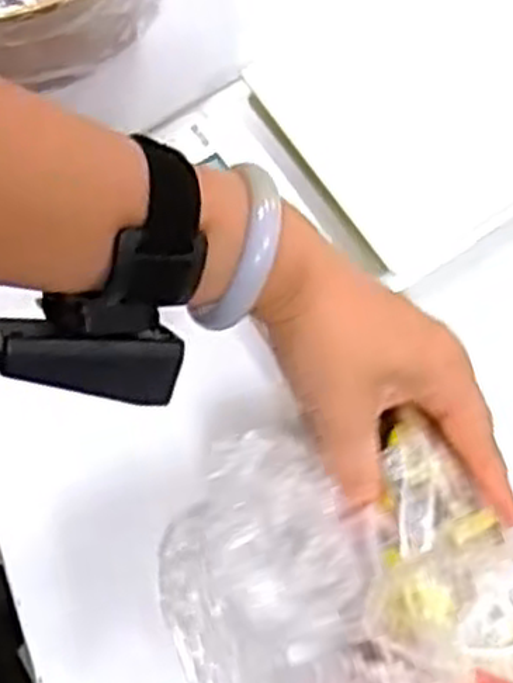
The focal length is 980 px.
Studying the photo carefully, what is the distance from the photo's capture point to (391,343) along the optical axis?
38.2 centimetres

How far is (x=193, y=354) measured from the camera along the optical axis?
47.2 cm

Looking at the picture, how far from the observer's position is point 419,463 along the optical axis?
0.405 metres

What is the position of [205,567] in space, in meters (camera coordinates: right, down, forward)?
(-0.023, 0.100, 0.455)

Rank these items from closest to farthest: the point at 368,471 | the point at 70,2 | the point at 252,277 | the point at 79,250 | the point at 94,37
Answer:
1. the point at 79,250
2. the point at 252,277
3. the point at 368,471
4. the point at 70,2
5. the point at 94,37

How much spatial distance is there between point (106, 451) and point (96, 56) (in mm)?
214

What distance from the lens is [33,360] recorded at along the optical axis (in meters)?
0.359

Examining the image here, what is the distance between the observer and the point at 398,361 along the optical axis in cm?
38.5

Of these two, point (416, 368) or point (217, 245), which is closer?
point (217, 245)

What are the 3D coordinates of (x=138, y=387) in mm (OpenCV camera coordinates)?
(-46, 17, 382)

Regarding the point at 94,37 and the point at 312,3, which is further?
the point at 312,3

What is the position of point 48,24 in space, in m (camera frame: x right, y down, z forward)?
(-0.101, -0.153, 0.455)

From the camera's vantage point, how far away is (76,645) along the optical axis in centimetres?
47.1

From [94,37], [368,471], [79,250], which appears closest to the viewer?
[79,250]

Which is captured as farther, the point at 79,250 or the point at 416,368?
the point at 416,368

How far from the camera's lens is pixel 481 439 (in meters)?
0.411

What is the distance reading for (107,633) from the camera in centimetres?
47.4

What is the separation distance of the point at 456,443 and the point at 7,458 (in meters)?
0.197

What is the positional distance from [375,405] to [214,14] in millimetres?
316

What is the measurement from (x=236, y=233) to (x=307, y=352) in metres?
0.058

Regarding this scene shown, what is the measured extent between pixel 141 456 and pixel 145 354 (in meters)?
0.105

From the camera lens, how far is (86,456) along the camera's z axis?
0.460 meters
